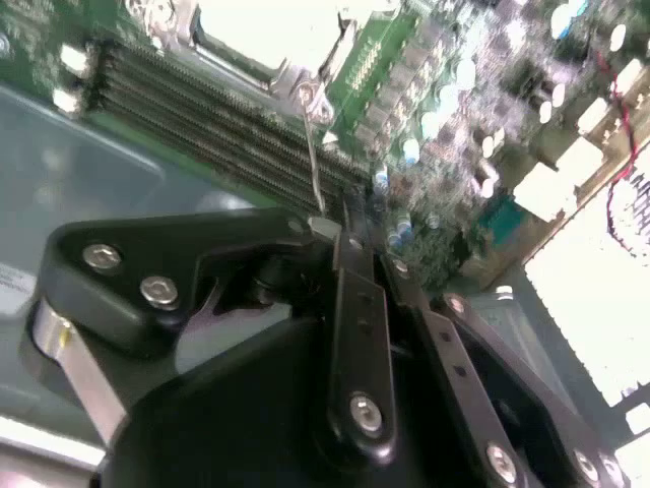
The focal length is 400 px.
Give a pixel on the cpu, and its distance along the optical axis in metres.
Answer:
(269, 24), 0.170 metres

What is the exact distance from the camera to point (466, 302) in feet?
0.403

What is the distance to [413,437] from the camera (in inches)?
2.79

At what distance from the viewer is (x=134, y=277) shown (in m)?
0.071

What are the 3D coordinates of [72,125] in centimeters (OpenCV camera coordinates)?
(-13.1, -6.1, 20.9)

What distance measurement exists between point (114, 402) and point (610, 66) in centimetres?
22.1

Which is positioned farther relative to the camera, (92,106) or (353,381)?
(92,106)

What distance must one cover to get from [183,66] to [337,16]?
73 mm

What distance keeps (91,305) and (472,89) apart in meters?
0.181

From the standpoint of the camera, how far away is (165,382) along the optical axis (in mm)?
67

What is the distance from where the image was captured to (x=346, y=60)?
18.1cm

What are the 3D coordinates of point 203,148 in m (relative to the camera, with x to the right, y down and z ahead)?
(-0.062, -0.048, 0.207)

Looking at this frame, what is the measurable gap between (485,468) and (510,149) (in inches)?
6.85

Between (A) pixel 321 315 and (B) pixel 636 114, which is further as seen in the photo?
(B) pixel 636 114

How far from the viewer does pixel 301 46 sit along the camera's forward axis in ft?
0.574

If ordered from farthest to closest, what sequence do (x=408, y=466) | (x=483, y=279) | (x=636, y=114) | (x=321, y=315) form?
(x=483, y=279)
(x=636, y=114)
(x=321, y=315)
(x=408, y=466)

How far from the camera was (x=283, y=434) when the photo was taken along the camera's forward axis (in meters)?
0.061

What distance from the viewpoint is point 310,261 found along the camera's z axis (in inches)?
4.38

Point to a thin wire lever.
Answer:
(313, 155)
